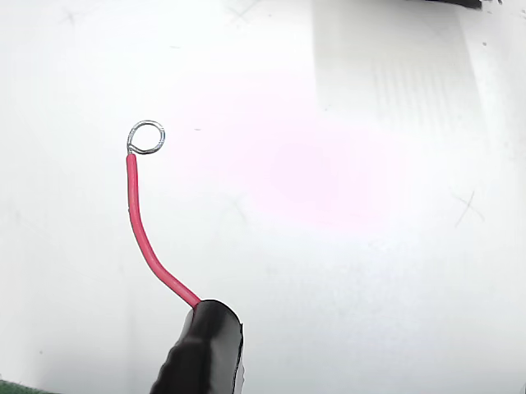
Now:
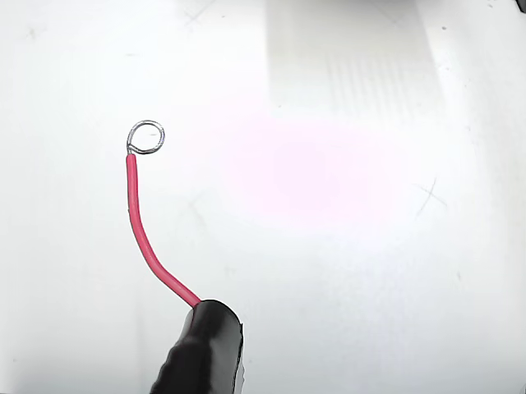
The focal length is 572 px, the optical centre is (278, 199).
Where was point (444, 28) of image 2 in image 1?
[484, 43]
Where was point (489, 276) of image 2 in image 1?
[520, 289]
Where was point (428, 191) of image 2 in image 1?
[466, 203]
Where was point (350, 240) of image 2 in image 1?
[390, 247]
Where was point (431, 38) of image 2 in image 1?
[472, 52]
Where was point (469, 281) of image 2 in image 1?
[501, 293]
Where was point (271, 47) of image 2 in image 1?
[318, 49]
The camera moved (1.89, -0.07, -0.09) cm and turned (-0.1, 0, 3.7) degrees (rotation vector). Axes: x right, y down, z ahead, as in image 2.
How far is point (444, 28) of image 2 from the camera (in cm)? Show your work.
In image 1: (484, 43)
Lens distortion: too large to triangulate
Depth ≈ 30.5 cm
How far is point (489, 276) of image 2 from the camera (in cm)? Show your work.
In image 1: (520, 289)
Lens distortion: too large to triangulate
Depth ≈ 24.1 cm
